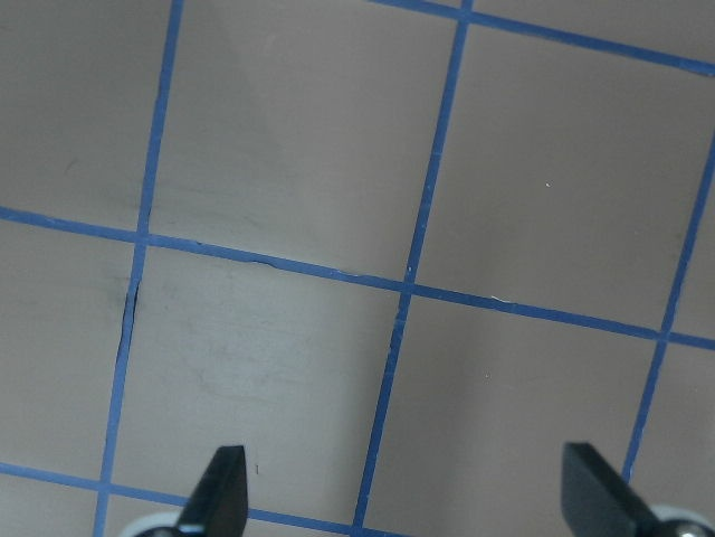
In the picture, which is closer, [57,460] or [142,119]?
[142,119]

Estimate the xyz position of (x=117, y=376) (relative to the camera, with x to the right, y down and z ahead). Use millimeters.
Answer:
(-224, 100, 473)

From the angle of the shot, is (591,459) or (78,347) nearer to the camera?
(591,459)

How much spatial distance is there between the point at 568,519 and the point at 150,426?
429 millimetres

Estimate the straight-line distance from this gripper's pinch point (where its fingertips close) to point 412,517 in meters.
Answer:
0.379

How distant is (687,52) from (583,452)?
1.470 feet

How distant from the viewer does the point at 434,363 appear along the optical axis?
18.69 inches

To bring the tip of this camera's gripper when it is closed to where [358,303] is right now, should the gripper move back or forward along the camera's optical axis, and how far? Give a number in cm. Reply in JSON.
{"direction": "forward", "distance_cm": 30.7}

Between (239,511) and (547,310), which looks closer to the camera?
(239,511)

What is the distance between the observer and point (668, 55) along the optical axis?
446 mm

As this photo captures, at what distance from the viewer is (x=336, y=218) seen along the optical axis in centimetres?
45.9

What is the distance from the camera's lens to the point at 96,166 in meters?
0.451

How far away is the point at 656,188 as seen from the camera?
459 mm

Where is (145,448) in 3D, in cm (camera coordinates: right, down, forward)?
(-20.2, 16.8, 48.1)

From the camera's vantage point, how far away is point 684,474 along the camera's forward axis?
49.0 cm

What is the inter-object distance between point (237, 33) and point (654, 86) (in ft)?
1.192

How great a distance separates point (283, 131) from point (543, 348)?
1.000ft

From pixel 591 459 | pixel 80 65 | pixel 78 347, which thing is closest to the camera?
pixel 591 459

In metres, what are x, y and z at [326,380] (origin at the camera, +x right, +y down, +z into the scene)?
(-0.033, 0.104, 0.476)

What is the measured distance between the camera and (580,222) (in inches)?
18.17

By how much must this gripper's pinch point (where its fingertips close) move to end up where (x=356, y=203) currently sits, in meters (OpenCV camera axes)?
(-0.017, -0.116, 0.297)

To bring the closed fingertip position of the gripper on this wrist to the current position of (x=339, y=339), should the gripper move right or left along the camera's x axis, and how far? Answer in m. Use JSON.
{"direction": "left", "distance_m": 0.033}

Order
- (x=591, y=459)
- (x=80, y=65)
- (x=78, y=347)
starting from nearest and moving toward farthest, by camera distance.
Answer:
(x=591, y=459) → (x=80, y=65) → (x=78, y=347)

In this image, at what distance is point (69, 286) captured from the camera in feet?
1.518

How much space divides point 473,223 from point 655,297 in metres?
0.181

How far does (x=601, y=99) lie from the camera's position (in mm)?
449

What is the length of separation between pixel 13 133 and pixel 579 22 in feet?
1.632
